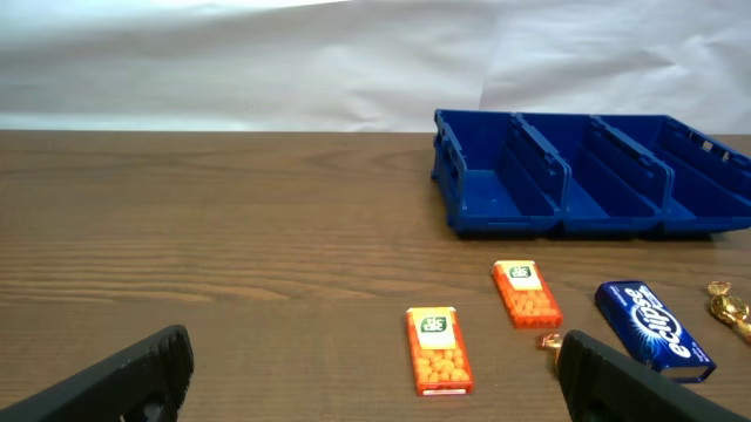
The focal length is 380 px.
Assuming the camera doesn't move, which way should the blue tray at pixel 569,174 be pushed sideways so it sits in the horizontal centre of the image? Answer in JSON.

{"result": "left"}

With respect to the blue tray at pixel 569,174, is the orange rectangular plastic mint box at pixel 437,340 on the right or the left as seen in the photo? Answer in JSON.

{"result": "left"}

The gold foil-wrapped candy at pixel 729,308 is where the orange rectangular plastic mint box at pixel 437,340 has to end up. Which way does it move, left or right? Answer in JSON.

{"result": "right"}

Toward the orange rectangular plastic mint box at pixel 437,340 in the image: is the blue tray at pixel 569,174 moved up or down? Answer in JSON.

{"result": "down"}

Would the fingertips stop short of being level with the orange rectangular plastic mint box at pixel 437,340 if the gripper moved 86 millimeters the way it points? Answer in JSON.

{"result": true}

